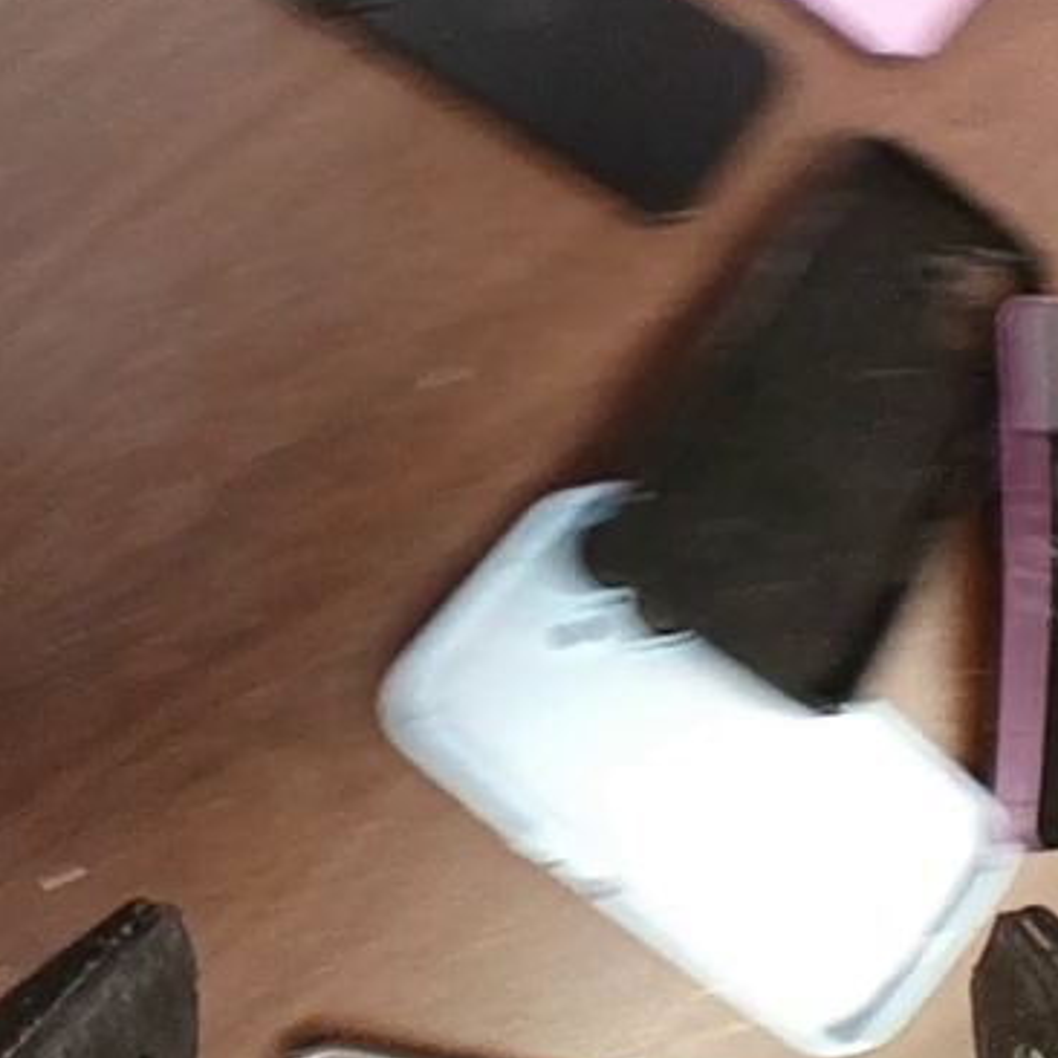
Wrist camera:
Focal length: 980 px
- How must the light blue phone case at pixel (698, 805) translate in the camera frame (left/right, up/down, forward/back) to arrive where the black phone at pixel (828, 429) is?
- Right by 0.035 m, then up by 0.091 m, then forward by 0.021 m.
- Would you say the black phone is narrower than 0.16 m? (yes/no)
- Yes.
